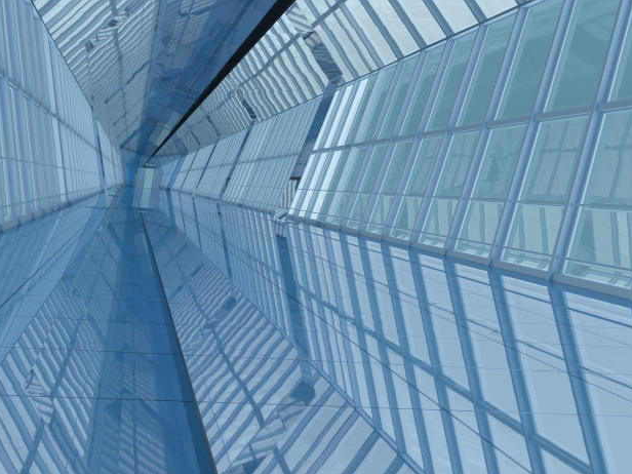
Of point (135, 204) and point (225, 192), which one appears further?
point (225, 192)

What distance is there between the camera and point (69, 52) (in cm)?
2433

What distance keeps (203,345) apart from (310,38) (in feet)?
42.8

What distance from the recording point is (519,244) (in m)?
33.7

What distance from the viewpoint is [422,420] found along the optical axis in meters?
3.80

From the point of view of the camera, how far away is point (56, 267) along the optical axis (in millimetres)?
8396

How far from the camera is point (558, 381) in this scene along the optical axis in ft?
15.9

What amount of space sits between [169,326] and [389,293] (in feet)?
10.7

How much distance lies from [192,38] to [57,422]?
52.3 feet

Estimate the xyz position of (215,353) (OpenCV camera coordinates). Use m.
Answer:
(-0.49, 0.53, 4.84)

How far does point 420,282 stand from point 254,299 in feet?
10.1

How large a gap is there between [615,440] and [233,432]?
4.74ft

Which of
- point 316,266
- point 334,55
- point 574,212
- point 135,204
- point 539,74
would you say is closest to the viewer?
point 316,266

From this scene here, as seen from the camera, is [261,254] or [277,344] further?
[261,254]

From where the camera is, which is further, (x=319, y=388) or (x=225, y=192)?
(x=225, y=192)

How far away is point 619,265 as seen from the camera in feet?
121

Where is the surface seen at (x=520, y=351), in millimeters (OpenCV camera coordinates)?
(1225, 642, 5730)

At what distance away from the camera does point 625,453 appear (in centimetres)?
353

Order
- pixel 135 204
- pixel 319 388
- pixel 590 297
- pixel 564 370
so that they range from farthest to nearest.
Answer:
pixel 135 204 > pixel 590 297 > pixel 564 370 > pixel 319 388

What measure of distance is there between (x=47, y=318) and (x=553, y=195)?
102ft

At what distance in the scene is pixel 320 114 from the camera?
26897mm

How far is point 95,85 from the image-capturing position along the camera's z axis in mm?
36088

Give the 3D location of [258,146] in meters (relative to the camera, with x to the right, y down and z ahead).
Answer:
(-2.91, -4.28, 44.70)
